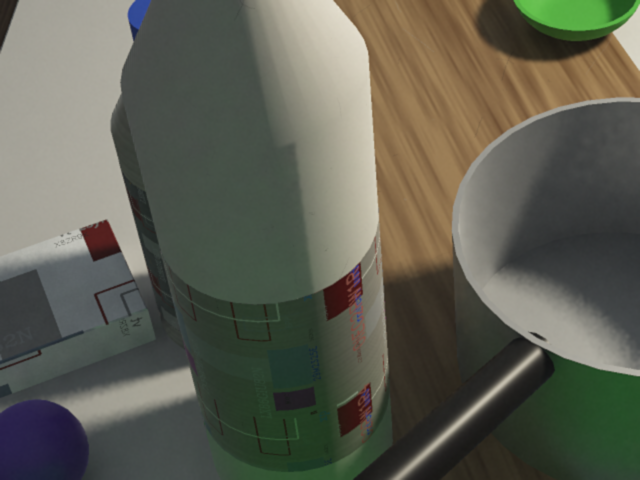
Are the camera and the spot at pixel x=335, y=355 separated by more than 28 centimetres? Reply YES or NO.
YES
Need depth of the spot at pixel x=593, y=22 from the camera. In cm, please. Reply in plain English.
Roughly 81.6 centimetres.
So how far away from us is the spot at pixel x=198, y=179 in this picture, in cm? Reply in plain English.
Somewhere near 43.7 centimetres.
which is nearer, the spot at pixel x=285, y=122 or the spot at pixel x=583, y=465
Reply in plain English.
Pretty sure it's the spot at pixel x=285, y=122.
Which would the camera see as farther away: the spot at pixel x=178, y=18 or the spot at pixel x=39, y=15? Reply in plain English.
The spot at pixel x=39, y=15, it's more distant.
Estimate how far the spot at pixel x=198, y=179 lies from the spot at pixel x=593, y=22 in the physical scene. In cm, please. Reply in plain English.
Just about 45.1 centimetres.
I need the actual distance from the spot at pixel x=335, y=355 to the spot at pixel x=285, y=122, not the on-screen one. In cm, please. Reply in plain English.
12.6 centimetres
